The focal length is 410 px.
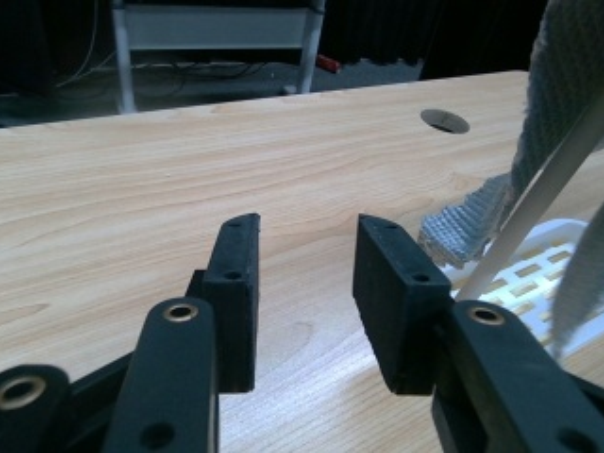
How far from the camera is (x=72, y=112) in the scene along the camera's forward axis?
1.420 m

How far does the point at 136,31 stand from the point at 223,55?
63.0cm

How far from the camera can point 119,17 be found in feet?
4.083

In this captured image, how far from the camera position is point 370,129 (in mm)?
383

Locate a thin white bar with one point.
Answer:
(565, 161)

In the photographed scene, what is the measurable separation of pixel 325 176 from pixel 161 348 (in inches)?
10.38

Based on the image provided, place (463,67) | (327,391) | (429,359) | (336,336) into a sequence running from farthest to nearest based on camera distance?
(463,67), (336,336), (327,391), (429,359)

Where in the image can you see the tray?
(557, 259)

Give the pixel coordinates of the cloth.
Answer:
(586, 93)

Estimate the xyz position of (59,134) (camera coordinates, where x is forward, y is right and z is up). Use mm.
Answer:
(293, -183, 69)

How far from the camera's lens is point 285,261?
242 mm

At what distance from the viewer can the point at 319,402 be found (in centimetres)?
18.3

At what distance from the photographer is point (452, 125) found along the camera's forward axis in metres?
0.418

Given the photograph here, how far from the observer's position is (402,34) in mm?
2245

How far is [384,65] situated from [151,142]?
2296mm

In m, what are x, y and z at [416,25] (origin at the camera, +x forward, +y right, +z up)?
(2.237, 0.603, 1.075)

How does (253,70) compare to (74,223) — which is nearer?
(74,223)

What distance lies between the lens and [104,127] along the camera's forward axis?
0.310 m

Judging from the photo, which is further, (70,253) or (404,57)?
(404,57)

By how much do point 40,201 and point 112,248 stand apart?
63 mm
